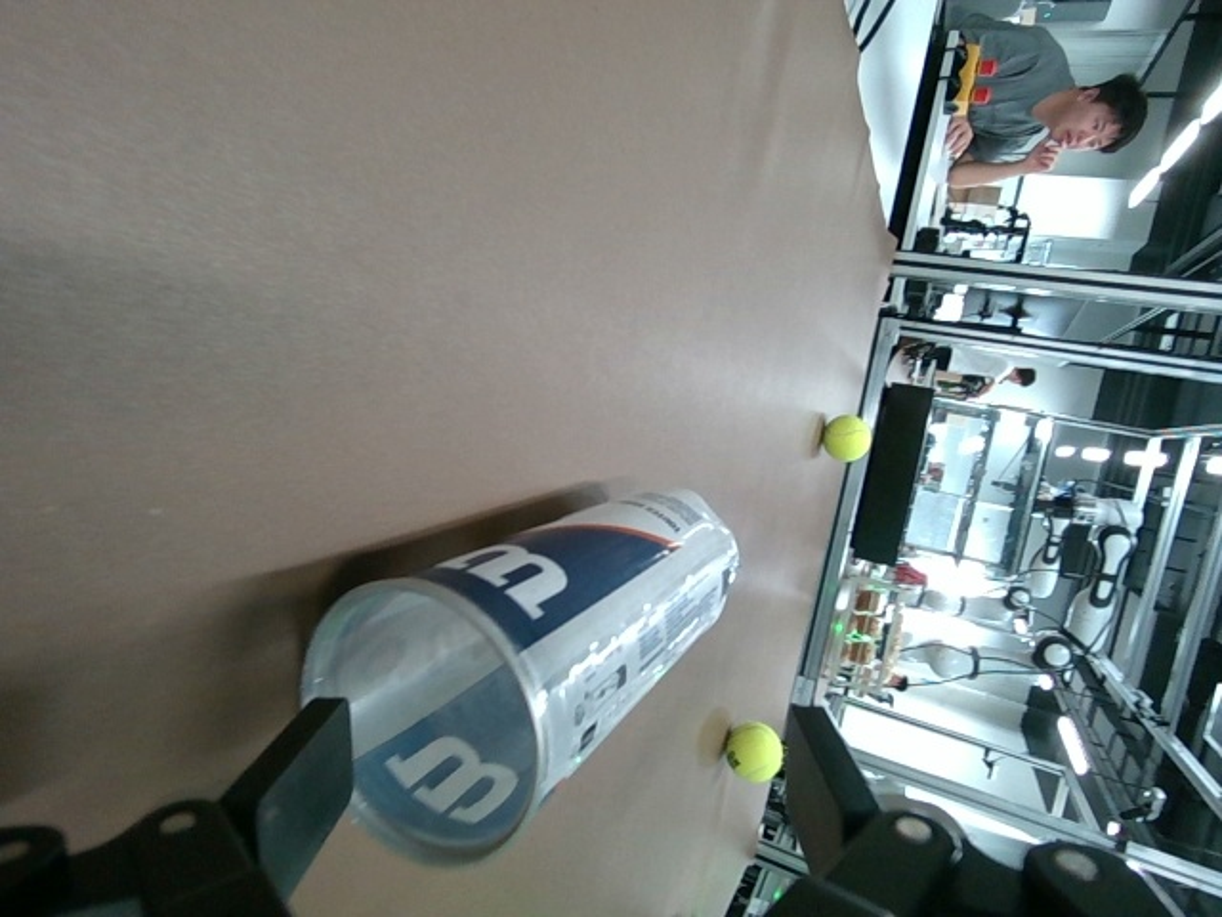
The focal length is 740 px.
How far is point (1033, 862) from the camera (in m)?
0.099
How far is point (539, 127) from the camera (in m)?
0.250
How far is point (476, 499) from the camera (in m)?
0.264
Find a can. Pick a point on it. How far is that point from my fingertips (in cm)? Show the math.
Where the fingertips would meet: pixel (570, 746), depth ≈ 16.4 cm
Can: pixel (526, 660), depth ≈ 19.0 cm
Forward = object depth - fingertip depth = 19.0 - 16.4 = 2.6 cm
Right of the fingertips ≈ -1.3 cm
Down from the fingertips ≈ -1.3 cm
Distance = √(forward² + right² + down²) = √(2.6² + (-1.3)² + (-1.3)²) = 3.2 cm
